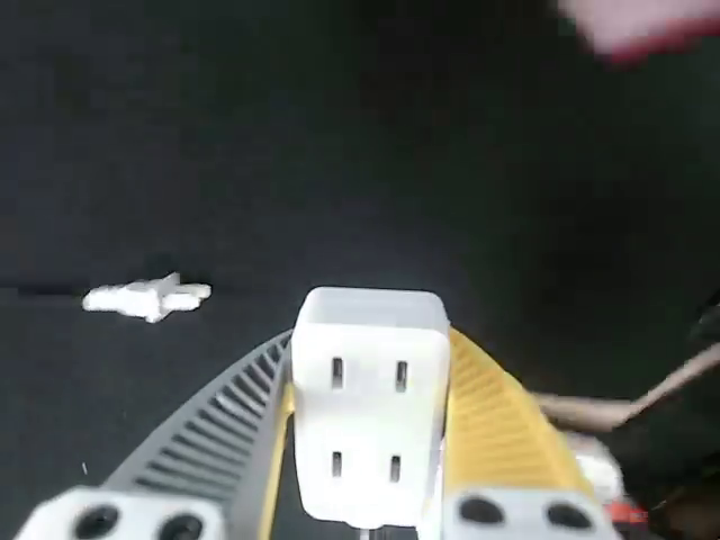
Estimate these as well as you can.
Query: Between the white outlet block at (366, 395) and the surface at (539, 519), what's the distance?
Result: 4.6 centimetres
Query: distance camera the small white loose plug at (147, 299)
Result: 23.8 centimetres
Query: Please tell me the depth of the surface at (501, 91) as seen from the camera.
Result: 21.6 centimetres
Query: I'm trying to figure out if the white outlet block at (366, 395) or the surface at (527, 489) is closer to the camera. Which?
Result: the surface at (527, 489)
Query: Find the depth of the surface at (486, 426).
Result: 9.7 centimetres
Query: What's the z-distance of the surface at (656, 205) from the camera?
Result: 22.3 centimetres
